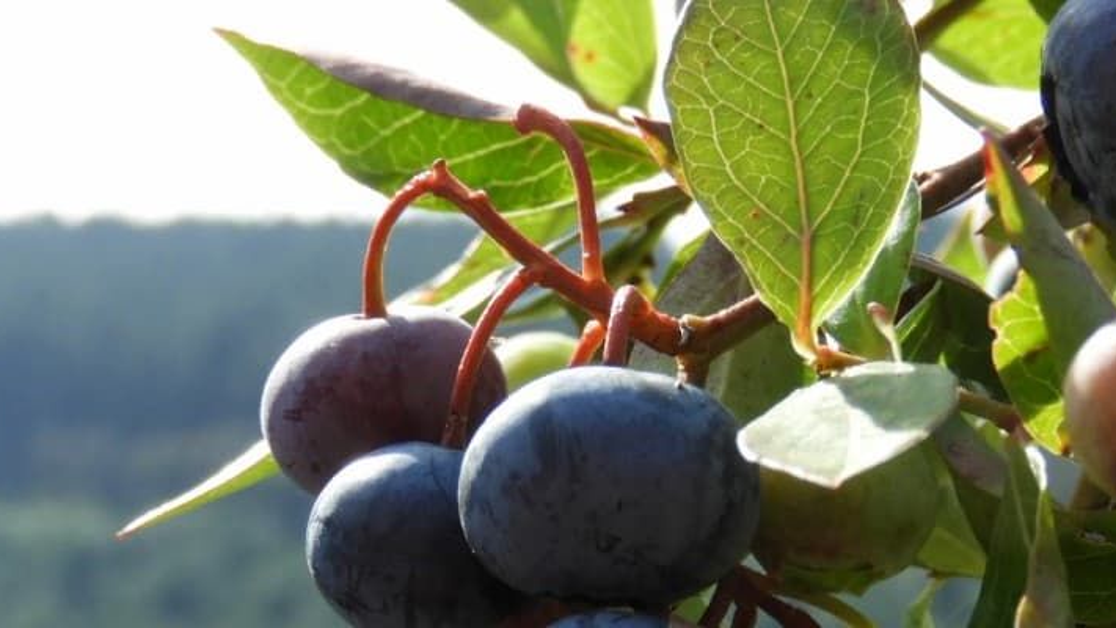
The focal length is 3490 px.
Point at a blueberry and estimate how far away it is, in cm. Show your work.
Position in the image: (609, 489)
Edges: (462, 484), (758, 496)
Apparent span = sqrt((758 - 462)^2 + (496 - 484)^2) = 296 px
Real span: about 1.3 cm
Distance = focal length * real span / apparent span = 3490 * 1.3 / 296 = 15.3 cm
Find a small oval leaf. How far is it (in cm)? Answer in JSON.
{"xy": [851, 421], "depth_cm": 14.8}
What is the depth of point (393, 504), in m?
0.16
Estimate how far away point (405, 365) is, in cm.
17.9
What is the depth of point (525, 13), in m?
0.22
